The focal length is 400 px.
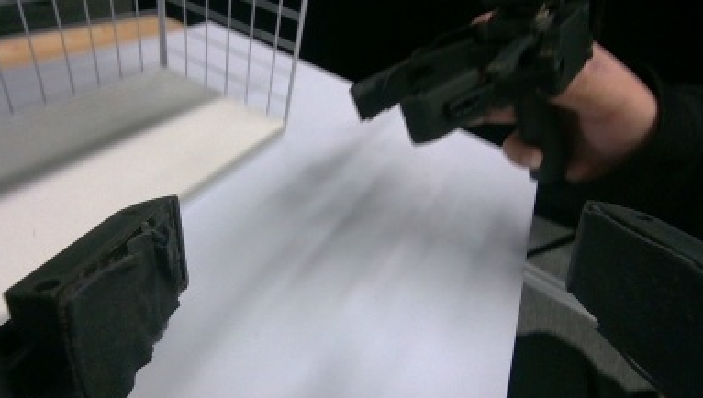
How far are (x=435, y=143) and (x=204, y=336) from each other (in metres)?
0.339

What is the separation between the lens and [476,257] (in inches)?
13.07

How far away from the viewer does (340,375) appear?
0.225 metres

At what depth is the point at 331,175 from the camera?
0.370 metres

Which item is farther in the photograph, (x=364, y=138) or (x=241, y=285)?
(x=364, y=138)

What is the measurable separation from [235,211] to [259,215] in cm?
1.8

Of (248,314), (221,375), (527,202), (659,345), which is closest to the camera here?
(659,345)

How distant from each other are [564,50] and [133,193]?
0.891 feet

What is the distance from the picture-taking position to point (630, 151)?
253 millimetres

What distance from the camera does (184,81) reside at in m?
0.403

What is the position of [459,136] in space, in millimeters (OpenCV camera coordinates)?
(134, -78, 501)

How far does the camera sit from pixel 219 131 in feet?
1.156

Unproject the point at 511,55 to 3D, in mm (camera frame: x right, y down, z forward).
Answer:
(78, -70, 196)

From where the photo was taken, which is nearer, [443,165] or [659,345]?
[659,345]

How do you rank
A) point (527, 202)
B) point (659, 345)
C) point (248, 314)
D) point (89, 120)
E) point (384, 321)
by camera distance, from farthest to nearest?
point (527, 202) > point (89, 120) > point (384, 321) > point (248, 314) > point (659, 345)

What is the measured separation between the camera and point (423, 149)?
1.481 feet

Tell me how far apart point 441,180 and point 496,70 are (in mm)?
231

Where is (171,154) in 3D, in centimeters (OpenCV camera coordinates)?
(-14.3, -3.5, 31.1)

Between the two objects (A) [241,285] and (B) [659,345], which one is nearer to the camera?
(B) [659,345]

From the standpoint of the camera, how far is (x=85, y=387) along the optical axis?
5.7 centimetres

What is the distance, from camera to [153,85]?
0.381 m

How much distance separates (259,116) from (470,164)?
9.31 inches
